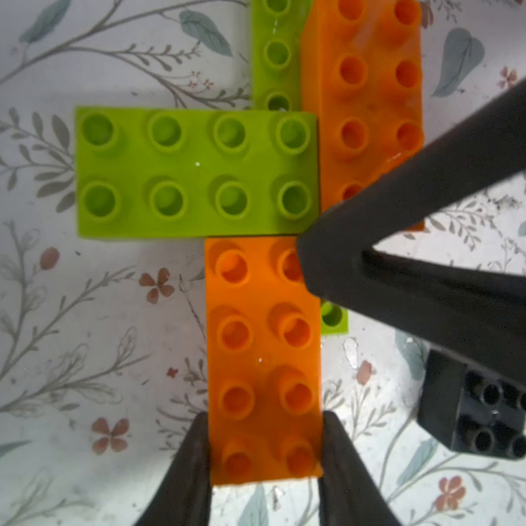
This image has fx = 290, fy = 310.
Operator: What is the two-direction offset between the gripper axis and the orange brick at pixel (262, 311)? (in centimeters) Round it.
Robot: left by 0 cm / up by 4 cm
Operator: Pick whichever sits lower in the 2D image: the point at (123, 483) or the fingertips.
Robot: the point at (123, 483)
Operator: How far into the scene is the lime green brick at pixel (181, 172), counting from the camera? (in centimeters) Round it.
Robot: 8 cm
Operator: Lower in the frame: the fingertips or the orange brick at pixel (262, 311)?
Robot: the fingertips
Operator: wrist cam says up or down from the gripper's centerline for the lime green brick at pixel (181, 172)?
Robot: up
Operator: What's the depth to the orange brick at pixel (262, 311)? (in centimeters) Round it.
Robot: 8 cm
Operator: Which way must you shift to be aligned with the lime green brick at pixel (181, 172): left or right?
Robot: left
